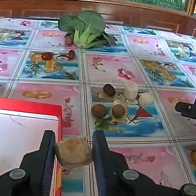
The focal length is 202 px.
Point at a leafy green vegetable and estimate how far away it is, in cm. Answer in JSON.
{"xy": [83, 29], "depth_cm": 52.2}
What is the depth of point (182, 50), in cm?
60.9
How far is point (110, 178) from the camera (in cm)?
7.7
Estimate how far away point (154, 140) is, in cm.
29.4
